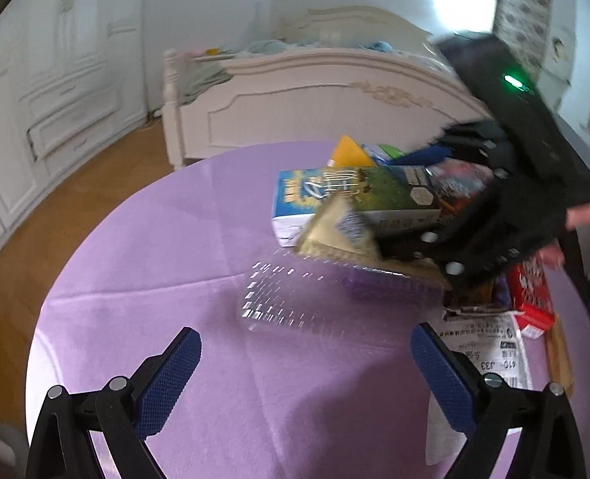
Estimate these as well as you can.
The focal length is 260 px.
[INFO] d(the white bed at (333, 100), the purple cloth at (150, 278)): 95.1 centimeters
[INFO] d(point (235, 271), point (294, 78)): 92.2 centimeters
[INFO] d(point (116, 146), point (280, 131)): 157.9 centimeters
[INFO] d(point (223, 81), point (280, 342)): 106.4 centimeters
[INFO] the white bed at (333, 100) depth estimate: 89.7 centimeters
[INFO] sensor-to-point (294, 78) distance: 85.5 centimeters
